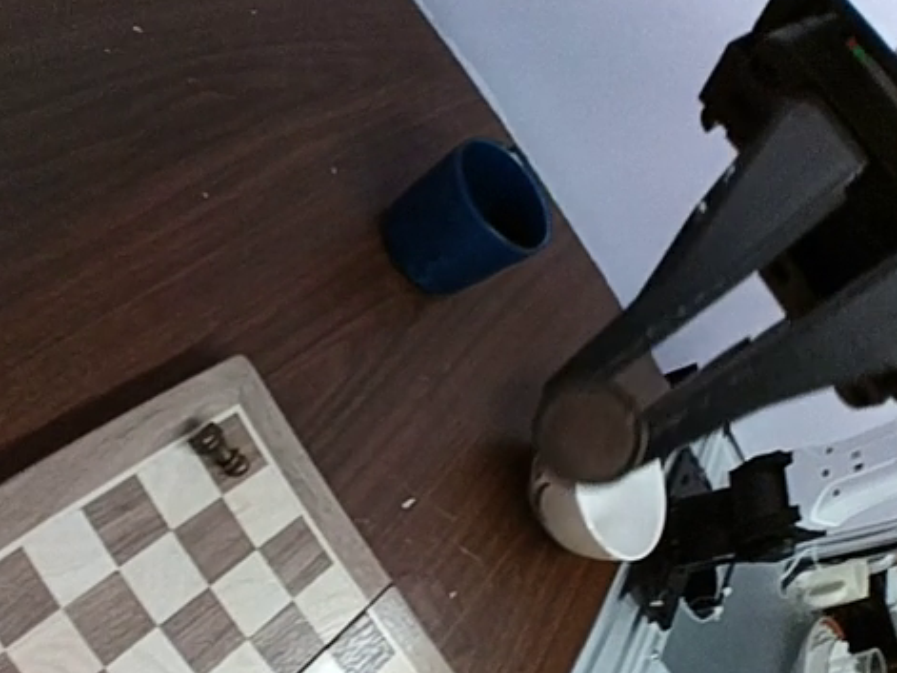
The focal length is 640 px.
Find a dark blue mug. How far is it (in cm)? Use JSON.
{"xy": [471, 220], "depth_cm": 38.6}
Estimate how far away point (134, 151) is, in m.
0.314
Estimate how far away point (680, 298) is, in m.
0.112
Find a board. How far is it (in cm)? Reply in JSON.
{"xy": [80, 645], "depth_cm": 20.9}
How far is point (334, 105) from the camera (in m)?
0.444
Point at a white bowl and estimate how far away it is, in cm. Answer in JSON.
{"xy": [585, 521], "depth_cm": 40.0}
